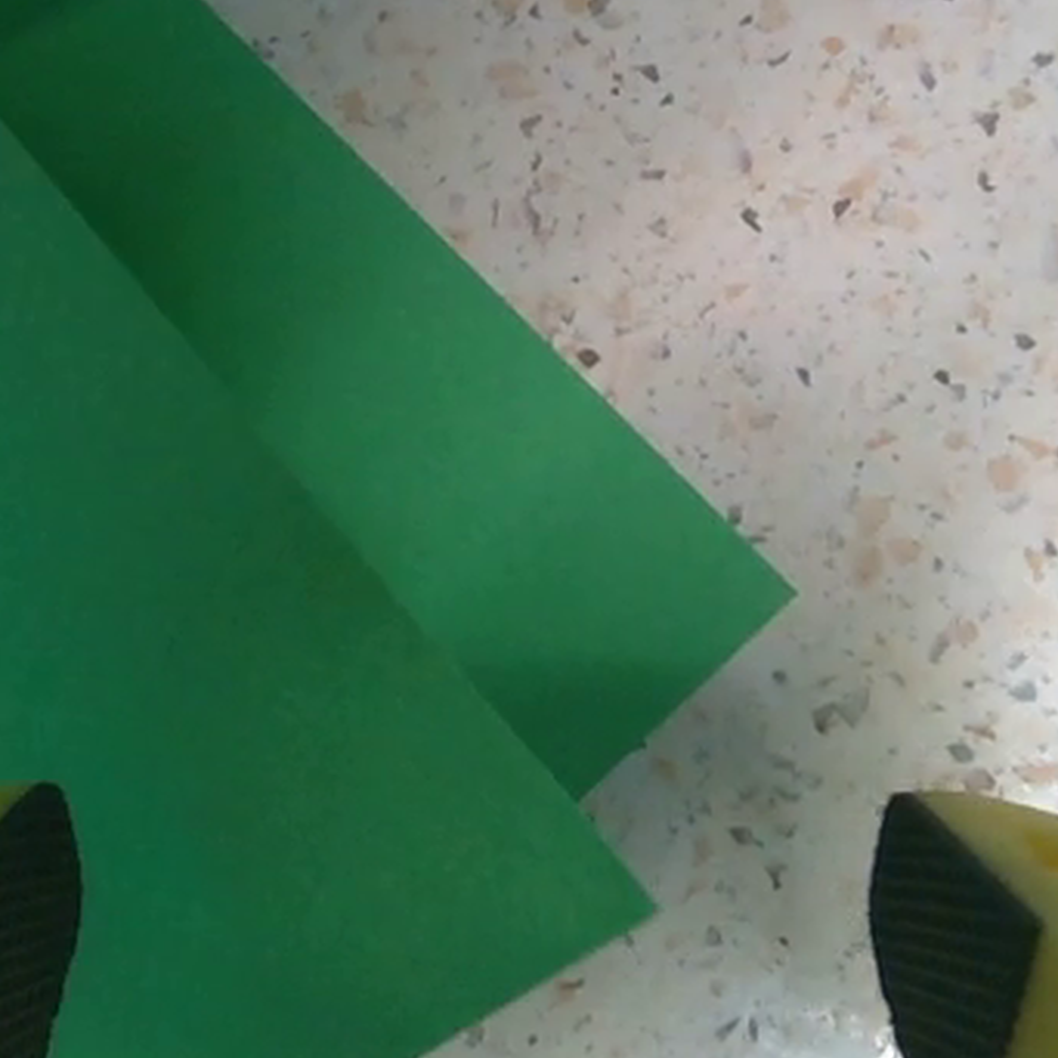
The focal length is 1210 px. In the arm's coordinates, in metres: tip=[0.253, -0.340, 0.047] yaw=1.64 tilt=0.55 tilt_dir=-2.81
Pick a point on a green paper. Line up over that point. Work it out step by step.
Green paper: pixel (549, 549)
Where the gripper would land: (525, 749)
Offset right in the image ~ 0.003 m
Offset up in the image ~ 0.022 m
Image right, in the arm's axes = (cos(yaw), sin(yaw)) = (cos(1.64), sin(1.64)) = (-0.069, 0.998)
Image up, in the arm's axes = (-sin(yaw), cos(yaw)) = (-0.998, -0.069)
Move = offset right * image right + offset up * image up = 0.003 * (-0.069, 0.998) + 0.022 * (-0.998, -0.069) = (-0.022, 0.001) m
Target = tip + move = (0.253, -0.340) + (-0.022, 0.001) = (0.231, -0.339) m
Distance to move = sqrt((-0.022)**2 + 0.001**2) = 0.022 m
Lined up already (within 0.02 m)? 0.022 >= 0.02, so no
